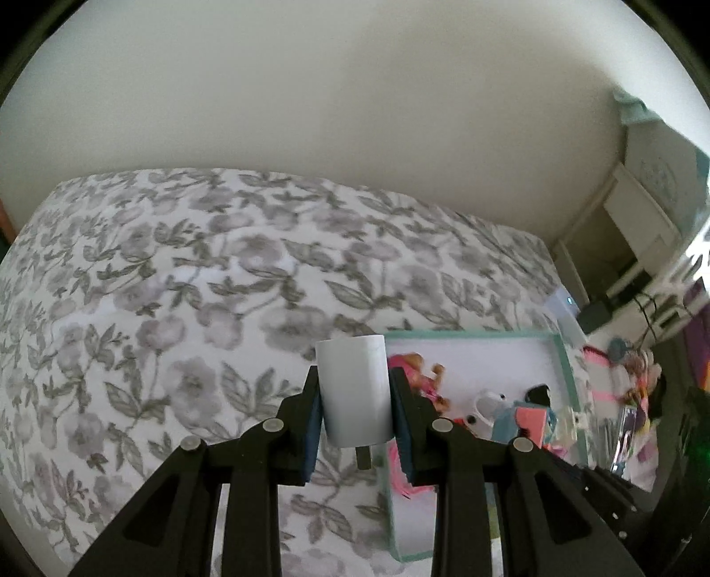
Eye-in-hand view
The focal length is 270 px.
<question>Which would the camera see as farther away: the point at (494, 203) or the point at (449, 348)? Use a full sentence.</question>
<answer>Comparing how far the point at (494, 203) and the point at (449, 348) are from the camera, the farther is the point at (494, 203).</answer>
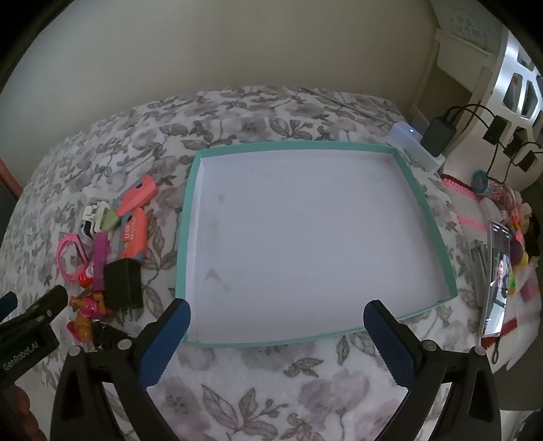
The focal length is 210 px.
<question>Which would the camera see as farther away: the point at (398, 157) or the point at (199, 106)? Use a full sentence.</question>
<answer>Comparing how far the point at (398, 157) and the point at (199, 106) are from the camera, the farther is the point at (199, 106).</answer>
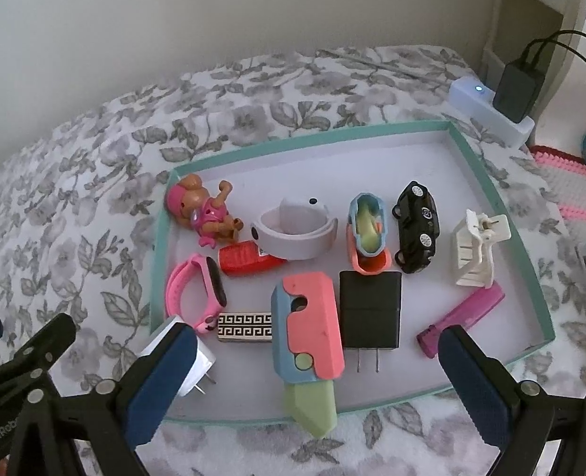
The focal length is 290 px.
<question>Which would the camera see as farther away: the point at (237, 204) or the point at (71, 158)? Use a full sentence.</question>
<answer>Comparing how far the point at (237, 204) and the point at (71, 158) are from the camera, the farther is the point at (71, 158).</answer>
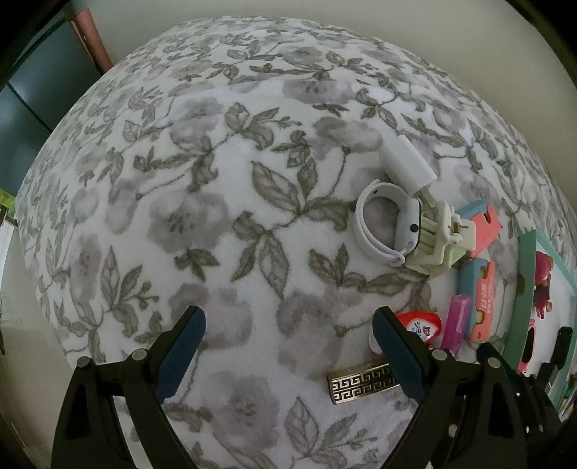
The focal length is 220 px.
<question>Which would the camera see as farther away: the point at (345, 298) or the point at (245, 61)? Use a full sentence.</question>
<answer>Comparing how far the point at (345, 298) and the point at (245, 61) are from the camera, the farther is the point at (245, 61).</answer>
